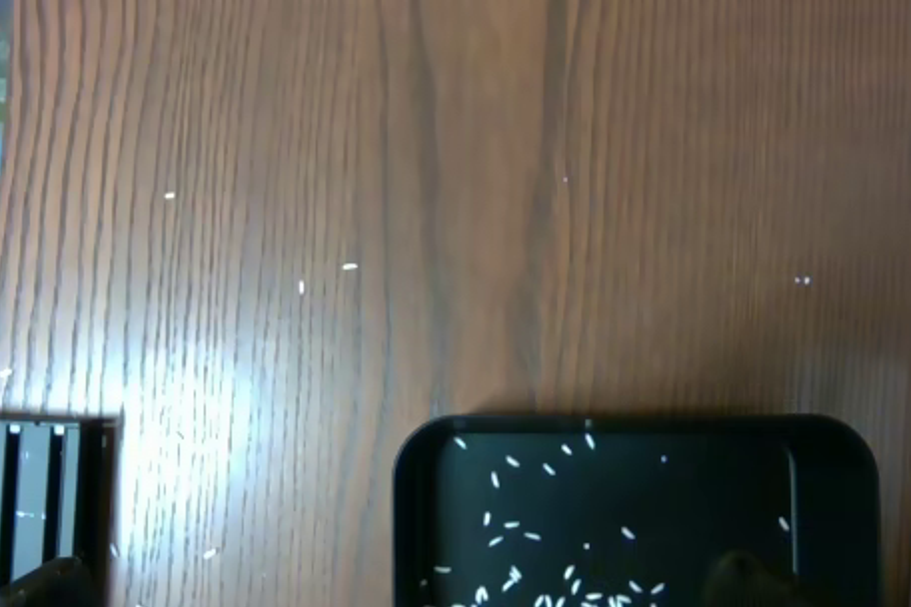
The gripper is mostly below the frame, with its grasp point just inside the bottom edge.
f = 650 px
### State the lateral offset of the black tray at (758, 450) with respect to the gripper tips. Use centimetres.
Right: 15.8 centimeters.

### How far ahead of your fingertips is the black slotted block at (28, 498), counting only the way the gripper faces? Use centimetres.
15.5 centimeters.

### Is the gripper going to be short of the black tray at (758, 450) even after moving 9 centimeters in the direction it points? Return a boolean.
True

### Should you shift left or right to be lined up with the black slotted block at (28, 498)?
Left.

